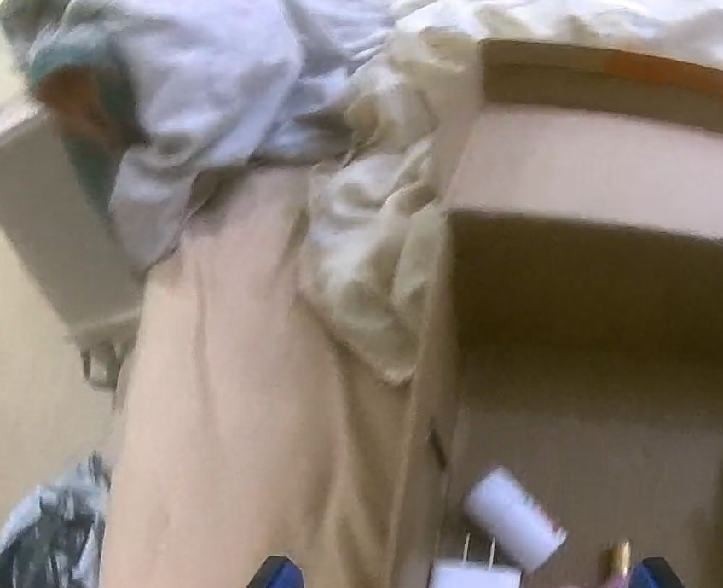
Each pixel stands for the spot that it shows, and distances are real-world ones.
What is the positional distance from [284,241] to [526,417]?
25.5 centimetres

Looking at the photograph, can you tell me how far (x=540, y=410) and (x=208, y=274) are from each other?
0.939 feet

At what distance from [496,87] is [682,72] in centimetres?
13.2

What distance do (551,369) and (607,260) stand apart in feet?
0.281

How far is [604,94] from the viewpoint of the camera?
322 millimetres

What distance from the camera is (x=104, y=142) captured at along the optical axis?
423 millimetres

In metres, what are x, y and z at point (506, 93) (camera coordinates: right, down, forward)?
(0.093, -0.146, 0.345)

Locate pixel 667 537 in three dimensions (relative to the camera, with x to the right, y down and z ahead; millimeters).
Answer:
(152, 117, 209)

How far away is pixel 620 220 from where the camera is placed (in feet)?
0.664

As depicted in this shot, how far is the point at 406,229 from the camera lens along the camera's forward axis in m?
0.320

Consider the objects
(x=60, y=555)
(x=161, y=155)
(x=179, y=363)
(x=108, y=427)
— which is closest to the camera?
(x=179, y=363)

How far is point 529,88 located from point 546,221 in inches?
6.94

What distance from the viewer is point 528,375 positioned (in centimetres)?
28.0

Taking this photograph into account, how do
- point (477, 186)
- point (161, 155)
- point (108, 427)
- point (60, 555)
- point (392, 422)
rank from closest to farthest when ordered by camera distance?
point (477, 186)
point (392, 422)
point (161, 155)
point (60, 555)
point (108, 427)

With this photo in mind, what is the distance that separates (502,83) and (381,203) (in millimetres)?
121

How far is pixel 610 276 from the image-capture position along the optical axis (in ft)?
0.740

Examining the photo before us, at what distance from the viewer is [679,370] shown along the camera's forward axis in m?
0.259

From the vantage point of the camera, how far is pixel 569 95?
0.331 m

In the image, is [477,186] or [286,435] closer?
[477,186]

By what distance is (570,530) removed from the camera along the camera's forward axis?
22.4 cm

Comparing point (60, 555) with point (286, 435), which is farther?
point (60, 555)

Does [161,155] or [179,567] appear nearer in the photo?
[179,567]

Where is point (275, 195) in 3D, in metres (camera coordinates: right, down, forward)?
(-0.083, -0.096, 0.497)
